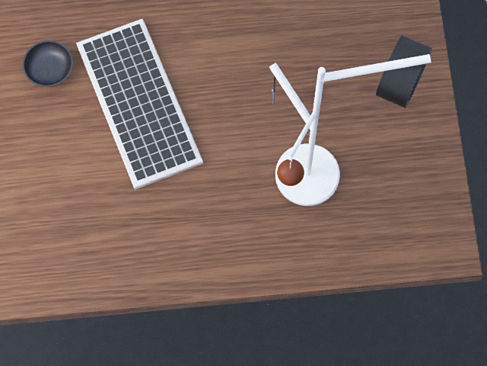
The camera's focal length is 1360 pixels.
Q: what's the real distance pixel 138,32 to the keyboard at 139,104
(Unit: meters) Answer in a sentence.
A: The distance separating pixel 138,32 and the keyboard at 139,104 is roughly 0.14 metres.
Q: How far is pixel 151,48 from pixel 321,161? (Unit: meters) Answer in a sentence.
A: The real-world distance between pixel 151,48 and pixel 321,161 is approximately 0.37 metres.
Q: Tell me the distance between pixel 173,326 and the bowl at 47,63. (Unit: meters) Answer in a sentence.
A: distance from pixel 173,326 to the bowl at 47,63 is roughly 0.95 metres
Q: What's the depth of the keyboard at 139,104 in this frame? (Unit: meters) Answer in a sentence.
A: The distance between the lens and the keyboard at 139,104 is 2.45 metres.
Q: Give the depth of pixel 321,161 relative to the camera. (Unit: meters) Answer in a sentence.
A: Relative to the camera, pixel 321,161 sits at a depth of 2.41 metres.
Q: Need depth of the ball at 291,173 from the camera. (Unit: meters) Answer in a sentence.
A: The camera is separated from the ball at 291,173 by 2.11 metres.
Q: Work out how far the bowl at 47,63 is from the camera's viewpoint. (Unit: meters) Answer in a sentence.
A: Seen from the camera, the bowl at 47,63 lies at a depth of 2.48 metres.
Q: Would pixel 159,98 be more than 1 metre from the camera in this shot? Reply YES or NO.
A: YES.
